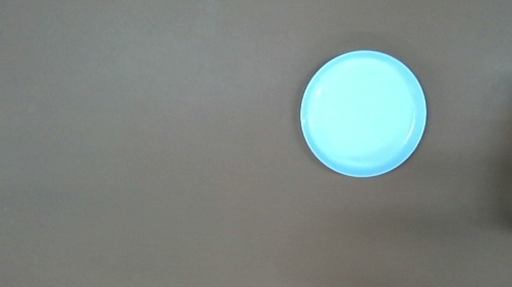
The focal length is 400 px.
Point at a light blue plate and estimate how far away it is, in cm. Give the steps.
Pixel: (364, 105)
Edges: (363, 51), (363, 176)
Apparent size = 176 - 51 = 125 px
Real size ~ 18.5 cm
Distance from the camera = focal length * real size / apparent size = 400 * 18.5 / 125 = 59.2 cm
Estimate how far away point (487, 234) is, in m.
0.63
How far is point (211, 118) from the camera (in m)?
0.61
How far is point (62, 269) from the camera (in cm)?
66.6
